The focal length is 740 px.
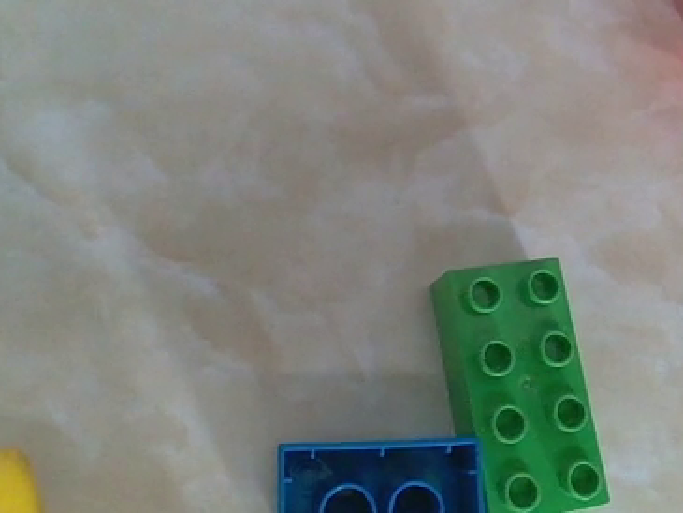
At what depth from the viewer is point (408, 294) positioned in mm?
205

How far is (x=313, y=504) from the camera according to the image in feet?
0.56

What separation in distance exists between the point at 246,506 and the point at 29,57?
0.14 m

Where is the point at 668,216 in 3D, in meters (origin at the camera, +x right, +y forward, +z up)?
(0.101, 0.220, 0.012)

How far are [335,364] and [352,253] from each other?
3.1 centimetres

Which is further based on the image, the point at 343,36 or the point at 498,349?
the point at 343,36

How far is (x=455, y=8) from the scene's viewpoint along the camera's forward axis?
22.8 cm

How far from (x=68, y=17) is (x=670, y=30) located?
190mm

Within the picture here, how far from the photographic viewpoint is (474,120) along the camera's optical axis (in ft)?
0.72

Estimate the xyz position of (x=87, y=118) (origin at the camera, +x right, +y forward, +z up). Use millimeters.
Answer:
(-70, 207, 38)

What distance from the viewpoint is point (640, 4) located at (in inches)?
9.32

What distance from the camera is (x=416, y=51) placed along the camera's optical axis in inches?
8.77

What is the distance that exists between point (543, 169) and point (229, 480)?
0.12 m

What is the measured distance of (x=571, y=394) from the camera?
0.588ft

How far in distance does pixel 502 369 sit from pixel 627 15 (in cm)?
13.3

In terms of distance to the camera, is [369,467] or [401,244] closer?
[369,467]

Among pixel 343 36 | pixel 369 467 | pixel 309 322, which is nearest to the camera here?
pixel 369 467

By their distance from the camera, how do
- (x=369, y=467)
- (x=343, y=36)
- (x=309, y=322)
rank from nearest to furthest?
(x=369, y=467) → (x=309, y=322) → (x=343, y=36)

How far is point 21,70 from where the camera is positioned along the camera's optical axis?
0.21 metres

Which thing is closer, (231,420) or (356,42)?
(231,420)

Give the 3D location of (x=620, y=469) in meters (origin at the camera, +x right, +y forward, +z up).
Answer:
(0.077, 0.201, -0.059)

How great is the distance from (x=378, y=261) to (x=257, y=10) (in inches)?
3.31

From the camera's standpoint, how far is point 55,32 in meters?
0.21
